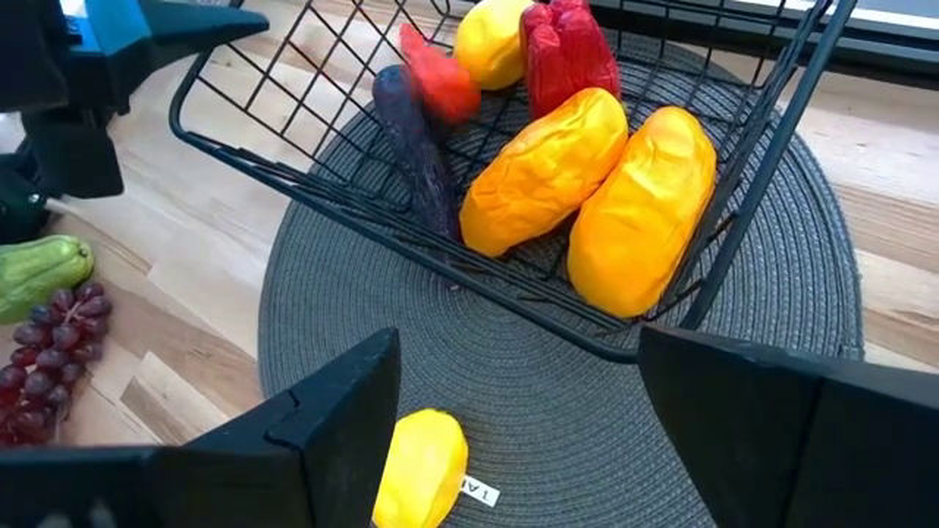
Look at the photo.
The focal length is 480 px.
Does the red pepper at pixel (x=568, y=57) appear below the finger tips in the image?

no

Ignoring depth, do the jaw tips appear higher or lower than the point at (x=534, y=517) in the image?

higher

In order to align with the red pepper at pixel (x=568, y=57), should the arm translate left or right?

right

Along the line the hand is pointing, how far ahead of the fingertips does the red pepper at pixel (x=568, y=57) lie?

7.2 in

